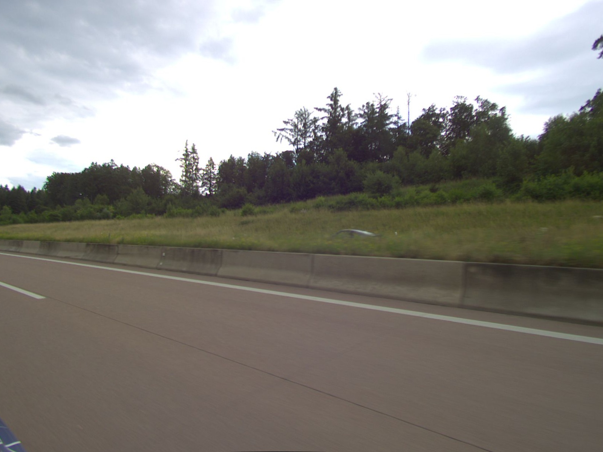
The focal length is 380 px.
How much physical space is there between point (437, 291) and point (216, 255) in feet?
22.2

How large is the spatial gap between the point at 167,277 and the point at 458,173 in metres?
52.6

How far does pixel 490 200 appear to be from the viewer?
37134 mm

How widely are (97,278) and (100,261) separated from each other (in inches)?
235

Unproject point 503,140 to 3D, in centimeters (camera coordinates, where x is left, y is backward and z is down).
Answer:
(-2733, -5276, -1132)

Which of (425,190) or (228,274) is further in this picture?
(425,190)

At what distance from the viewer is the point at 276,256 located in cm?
1003

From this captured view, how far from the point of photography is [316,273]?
30.1 ft

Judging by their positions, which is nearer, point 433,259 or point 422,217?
point 433,259

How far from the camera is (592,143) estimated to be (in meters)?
37.2

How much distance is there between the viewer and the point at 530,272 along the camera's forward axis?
6464 millimetres

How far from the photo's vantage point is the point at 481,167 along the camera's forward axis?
5219 centimetres

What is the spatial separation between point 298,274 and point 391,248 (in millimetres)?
2377

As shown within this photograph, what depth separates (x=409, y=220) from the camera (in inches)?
1431

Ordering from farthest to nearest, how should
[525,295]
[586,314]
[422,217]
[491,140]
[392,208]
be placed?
[491,140], [392,208], [422,217], [525,295], [586,314]

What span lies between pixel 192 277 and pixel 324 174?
195 ft

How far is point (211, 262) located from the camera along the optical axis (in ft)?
38.3

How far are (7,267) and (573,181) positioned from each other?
39370mm

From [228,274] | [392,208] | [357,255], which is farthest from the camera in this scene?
[392,208]

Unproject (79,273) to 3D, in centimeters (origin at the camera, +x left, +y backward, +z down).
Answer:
(784, -1285, 162)

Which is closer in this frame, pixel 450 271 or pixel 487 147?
pixel 450 271

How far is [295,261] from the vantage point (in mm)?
9574

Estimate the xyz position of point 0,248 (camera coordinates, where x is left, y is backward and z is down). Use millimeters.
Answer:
(23477, -27990, 1702)
